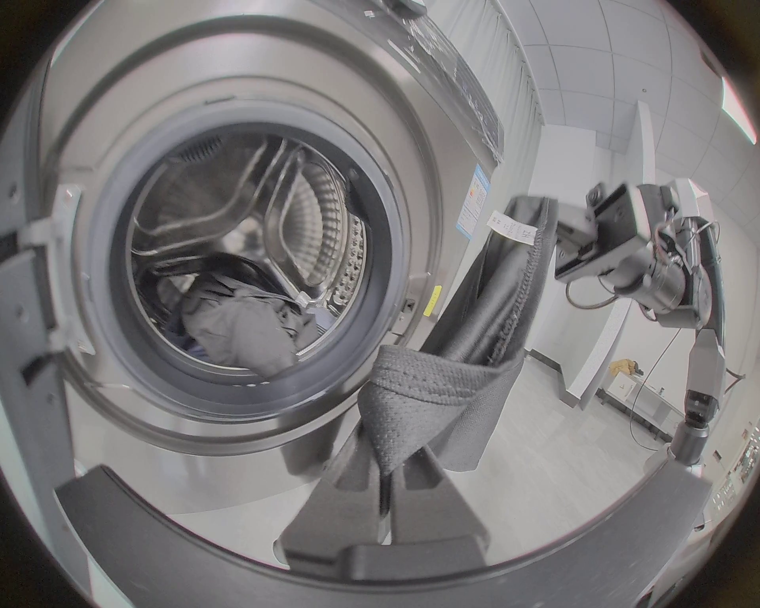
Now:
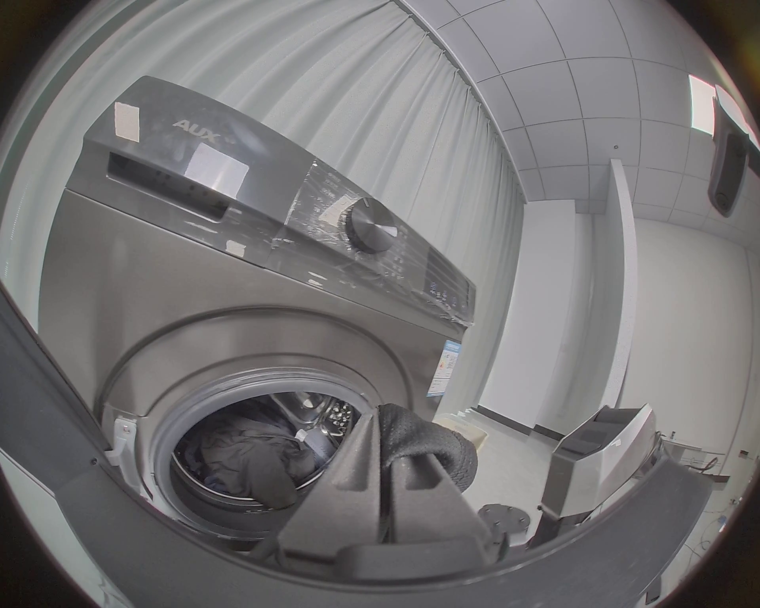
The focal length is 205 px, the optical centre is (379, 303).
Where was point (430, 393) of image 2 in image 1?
[459, 226]
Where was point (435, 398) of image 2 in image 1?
[463, 237]
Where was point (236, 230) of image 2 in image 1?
out of view
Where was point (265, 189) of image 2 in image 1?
out of view
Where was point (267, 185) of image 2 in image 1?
out of view
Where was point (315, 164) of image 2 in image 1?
out of view
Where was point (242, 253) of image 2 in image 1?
out of view
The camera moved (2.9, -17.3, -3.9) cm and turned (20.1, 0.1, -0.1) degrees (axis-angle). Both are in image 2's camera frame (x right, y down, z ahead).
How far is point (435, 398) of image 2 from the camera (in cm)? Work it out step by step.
Match in image 1: (463, 237)
Lens distortion: too large to triangulate
Depth ≈ 36.8 cm
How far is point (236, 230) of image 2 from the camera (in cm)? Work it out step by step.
Match in image 1: out of view, so can't triangulate
Depth ≈ 13.6 cm
